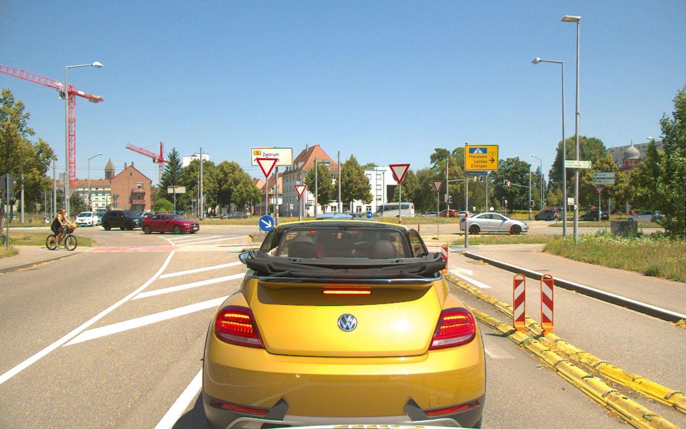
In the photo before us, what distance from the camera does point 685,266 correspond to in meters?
12.2

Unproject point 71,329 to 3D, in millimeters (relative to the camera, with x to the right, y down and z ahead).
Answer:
(-3774, 1533, 7850)

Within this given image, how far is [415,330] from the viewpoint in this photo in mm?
3336

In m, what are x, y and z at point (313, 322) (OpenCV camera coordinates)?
(-0.20, 0.61, 3.30)

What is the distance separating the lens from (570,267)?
1507 cm

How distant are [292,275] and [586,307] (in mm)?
7491

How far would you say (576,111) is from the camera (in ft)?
68.6

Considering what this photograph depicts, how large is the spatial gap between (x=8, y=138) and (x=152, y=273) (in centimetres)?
2495

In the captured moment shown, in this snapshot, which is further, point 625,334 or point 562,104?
point 562,104

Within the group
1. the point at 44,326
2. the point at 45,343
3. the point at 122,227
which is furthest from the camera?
the point at 122,227

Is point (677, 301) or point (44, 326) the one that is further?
point (677, 301)

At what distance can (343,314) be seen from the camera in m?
3.32

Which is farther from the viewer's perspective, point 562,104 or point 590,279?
point 562,104

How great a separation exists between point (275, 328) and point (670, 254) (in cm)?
1509

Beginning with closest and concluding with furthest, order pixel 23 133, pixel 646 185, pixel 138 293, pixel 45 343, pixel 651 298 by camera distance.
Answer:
1. pixel 45 343
2. pixel 651 298
3. pixel 138 293
4. pixel 646 185
5. pixel 23 133

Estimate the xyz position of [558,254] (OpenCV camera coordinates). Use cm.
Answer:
(699, 138, 1924)

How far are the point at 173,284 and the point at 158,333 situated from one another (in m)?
5.47

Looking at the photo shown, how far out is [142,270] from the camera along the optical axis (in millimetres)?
16402

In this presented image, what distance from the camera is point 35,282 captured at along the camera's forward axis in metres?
14.0

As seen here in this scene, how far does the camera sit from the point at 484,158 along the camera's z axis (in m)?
25.8

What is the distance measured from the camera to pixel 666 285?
11.5m

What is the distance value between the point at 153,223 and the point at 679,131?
33.4m

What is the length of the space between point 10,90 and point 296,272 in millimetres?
38985
